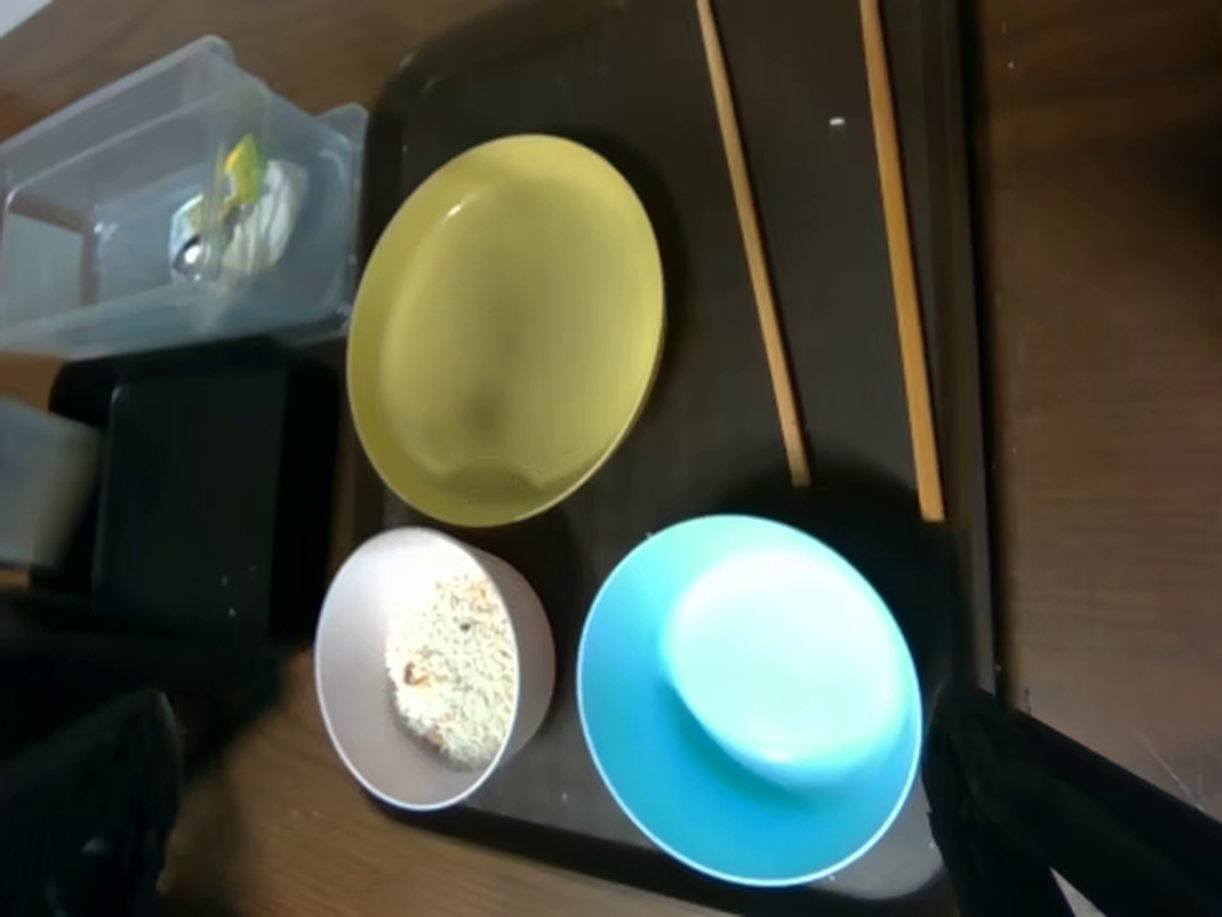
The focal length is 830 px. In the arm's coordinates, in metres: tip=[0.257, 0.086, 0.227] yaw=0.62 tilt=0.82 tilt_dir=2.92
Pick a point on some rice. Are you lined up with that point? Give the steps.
Rice: at (449, 640)
Spot straight below the gripper: (903, 648)
Error right in the picture: about -0.205 m
Error up in the picture: about -0.008 m
Picture right, in the arm's axes = (cos(yaw), sin(yaw)) = (cos(0.62), sin(0.62)) = (0.814, 0.581)
Picture up, in the arm's axes = (-sin(yaw), cos(yaw)) = (-0.581, 0.814)
Move = error right * picture right + error up * picture up = -0.205 * (0.814, 0.581) + (-0.008) * (-0.581, 0.814) = (-0.162, -0.126) m
Goal = tip + move = (0.257, 0.086) + (-0.162, -0.126) = (0.095, -0.040) m
Length of the move = sqrt((-0.162)^2 + (-0.126)^2) = 0.205 m
Lined up (within 0.02 m)? 0.205 >= 0.02, so no
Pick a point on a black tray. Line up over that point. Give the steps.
Black tray: at (579, 67)
Spot straight below the gripper: (903, 648)
Error right in the picture: about -0.137 m
Error up in the picture: about 0.262 m
Picture right, in the arm's axes = (cos(yaw), sin(yaw)) = (cos(0.62), sin(0.62)) = (0.814, 0.581)
Picture up, in the arm's axes = (-sin(yaw), cos(yaw)) = (-0.581, 0.814)
Move = error right * picture right + error up * picture up = -0.137 * (0.814, 0.581) + 0.262 * (-0.581, 0.814) = (-0.264, 0.134) m
Goal = tip + move = (0.257, 0.086) + (-0.264, 0.134) = (-0.007, 0.220) m
Length of the move = sqrt((-0.264)^2 + 0.134^2) = 0.296 m
Lined up to begin with (within 0.02 m)? 0.296 >= 0.02, so no
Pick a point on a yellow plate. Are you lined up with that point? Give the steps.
Yellow plate: at (505, 327)
Spot straight below the gripper: (903, 648)
Error right in the picture: about -0.181 m
Error up in the picture: about 0.141 m
Picture right, in the arm's axes = (cos(yaw), sin(yaw)) = (cos(0.62), sin(0.62)) = (0.814, 0.581)
Picture up, in the arm's axes = (-sin(yaw), cos(yaw)) = (-0.581, 0.814)
Move = error right * picture right + error up * picture up = -0.181 * (0.814, 0.581) + 0.141 * (-0.581, 0.814) = (-0.229, 0.010) m
Goal = tip + move = (0.257, 0.086) + (-0.229, 0.010) = (0.028, 0.096) m
Length of the move = sqrt((-0.229)^2 + 0.010^2) = 0.229 m
Lined up (within 0.02 m)? 0.229 >= 0.02, so no
